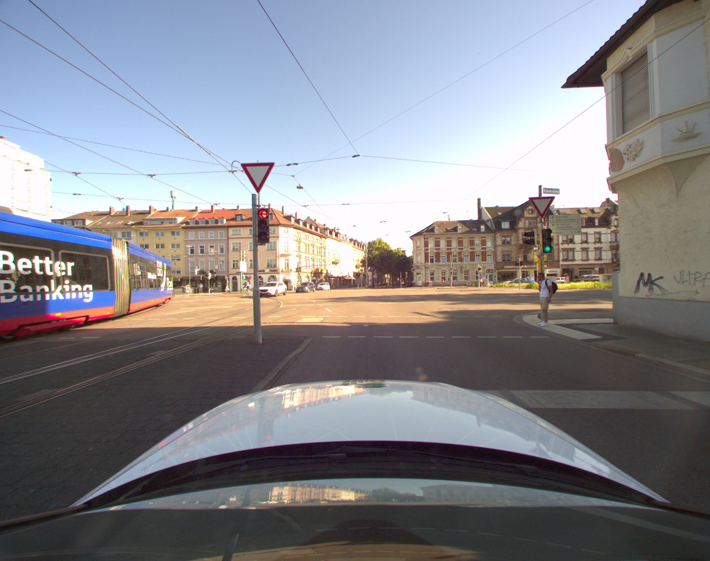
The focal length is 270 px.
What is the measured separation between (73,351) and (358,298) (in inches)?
628

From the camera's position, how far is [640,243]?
6.99 meters

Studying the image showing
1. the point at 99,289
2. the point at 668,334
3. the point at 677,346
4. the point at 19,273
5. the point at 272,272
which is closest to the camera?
the point at 677,346

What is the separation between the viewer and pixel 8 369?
180 inches

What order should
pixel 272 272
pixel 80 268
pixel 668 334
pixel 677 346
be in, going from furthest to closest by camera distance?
pixel 272 272 → pixel 80 268 → pixel 668 334 → pixel 677 346

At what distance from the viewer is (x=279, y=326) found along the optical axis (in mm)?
8378

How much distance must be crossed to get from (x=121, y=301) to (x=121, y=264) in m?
1.48

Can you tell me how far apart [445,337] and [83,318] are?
11.4m

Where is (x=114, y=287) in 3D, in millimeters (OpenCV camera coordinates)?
(-9316, 331, 10078)

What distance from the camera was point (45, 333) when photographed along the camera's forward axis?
25.6 feet

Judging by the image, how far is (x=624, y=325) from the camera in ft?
24.2

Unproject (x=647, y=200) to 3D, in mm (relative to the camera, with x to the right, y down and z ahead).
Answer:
(7280, -1942, 6713)

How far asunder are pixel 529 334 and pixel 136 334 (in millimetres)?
11043

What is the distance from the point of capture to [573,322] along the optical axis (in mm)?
8446

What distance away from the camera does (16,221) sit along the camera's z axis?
22.3ft

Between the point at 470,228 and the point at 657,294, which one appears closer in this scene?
the point at 657,294

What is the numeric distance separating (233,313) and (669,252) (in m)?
14.8

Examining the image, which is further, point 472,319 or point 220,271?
point 220,271

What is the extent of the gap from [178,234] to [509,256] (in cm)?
7546

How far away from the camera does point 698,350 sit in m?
4.97

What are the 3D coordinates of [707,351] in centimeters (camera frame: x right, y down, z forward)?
(641, 132, 489)

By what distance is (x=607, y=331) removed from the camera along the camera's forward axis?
7.04 meters

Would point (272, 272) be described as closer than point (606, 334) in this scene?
No
